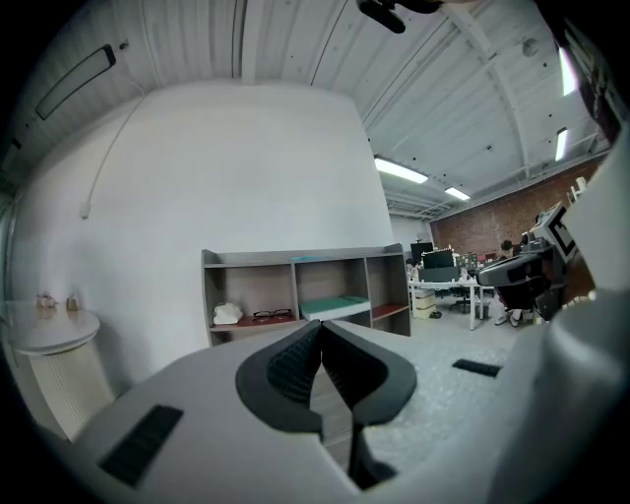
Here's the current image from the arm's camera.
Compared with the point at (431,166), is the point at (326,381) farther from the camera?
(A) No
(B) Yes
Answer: A
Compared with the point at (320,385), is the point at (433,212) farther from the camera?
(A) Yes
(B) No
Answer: A
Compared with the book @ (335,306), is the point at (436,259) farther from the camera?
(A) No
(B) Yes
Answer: B
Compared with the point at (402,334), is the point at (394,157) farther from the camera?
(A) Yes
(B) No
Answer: A
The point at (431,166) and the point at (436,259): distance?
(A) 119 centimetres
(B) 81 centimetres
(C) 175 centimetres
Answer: C
